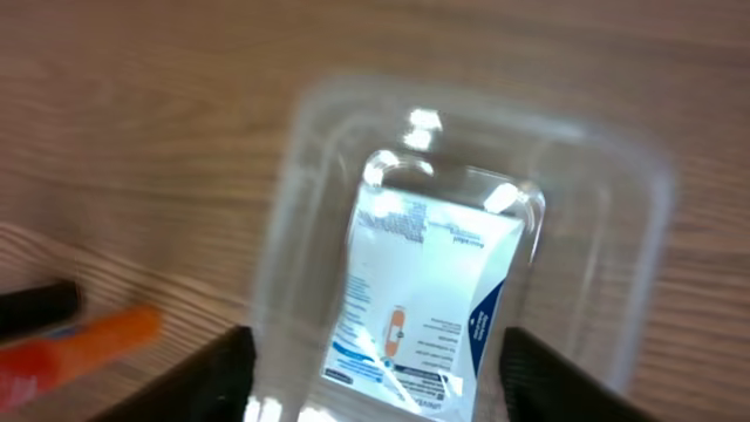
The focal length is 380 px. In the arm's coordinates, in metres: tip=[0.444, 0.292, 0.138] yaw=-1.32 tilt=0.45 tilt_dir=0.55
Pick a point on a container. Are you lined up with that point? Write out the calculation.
Container: at (594, 169)
Going straight down, the gripper lands at: (399, 279)
Gap right in the image ≈ 0.107 m
Gap up in the image ≈ 0.058 m
Image right, in the arm's axes = (cos(yaw), sin(yaw)) = (cos(-1.32), sin(-1.32)) = (0.248, -0.969)
Image up, in the arm's axes = (-sin(yaw), cos(yaw)) = (0.969, 0.248)
Move = gap right · image right + gap up · image up = 0.107 · (0.248, -0.969) + 0.058 · (0.969, 0.248) = (0.083, -0.089) m
Goal = tip + move = (0.444, 0.292) + (0.083, -0.089) = (0.527, 0.203) m
Distance to move = √(0.083² + (-0.089)²) = 0.122 m
Lined up (within 0.02 m)? 0.122 ≥ 0.02, so no
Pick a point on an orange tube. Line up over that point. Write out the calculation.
Orange tube: at (45, 362)
Going straight down, the gripper lands at: (399, 279)
Gap right in the image ≈ -0.173 m
Gap up in the image ≈ -0.041 m
Image right, in the arm's axes = (cos(yaw), sin(yaw)) = (cos(-1.32), sin(-1.32)) = (0.248, -0.969)
Image up, in the arm's axes = (-sin(yaw), cos(yaw)) = (0.969, 0.248)
Move = gap right · image right + gap up · image up = -0.173 · (0.248, -0.969) + (-0.041) · (0.969, 0.248) = (-0.083, 0.157) m
Goal = tip + move = (0.444, 0.292) + (-0.083, 0.157) = (0.361, 0.449) m
Distance to move = √((-0.083)² + 0.157²) = 0.178 m
Lined up before the move (within 0.02 m)? 0.178 ≥ 0.02, so no
